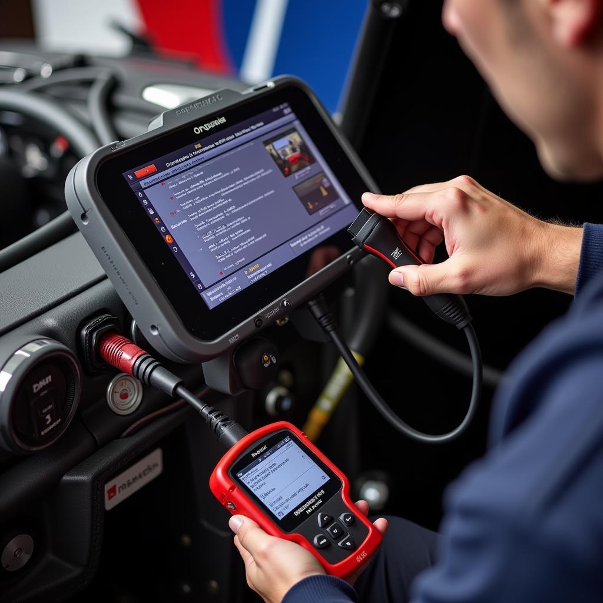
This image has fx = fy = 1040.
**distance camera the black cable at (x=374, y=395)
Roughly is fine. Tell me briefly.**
The black cable at (x=374, y=395) sits about 87 cm away.

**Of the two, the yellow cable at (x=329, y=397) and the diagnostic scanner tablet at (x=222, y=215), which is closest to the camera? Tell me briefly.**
The diagnostic scanner tablet is nearer the lens.

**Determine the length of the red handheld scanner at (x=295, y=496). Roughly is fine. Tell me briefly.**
13 cm.

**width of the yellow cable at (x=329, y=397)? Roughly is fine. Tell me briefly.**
About 2 cm, judging by the image.

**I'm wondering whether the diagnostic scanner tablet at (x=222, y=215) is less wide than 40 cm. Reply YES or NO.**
YES

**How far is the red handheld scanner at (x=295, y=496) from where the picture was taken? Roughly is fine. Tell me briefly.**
The camera is 78 cm from the red handheld scanner at (x=295, y=496).

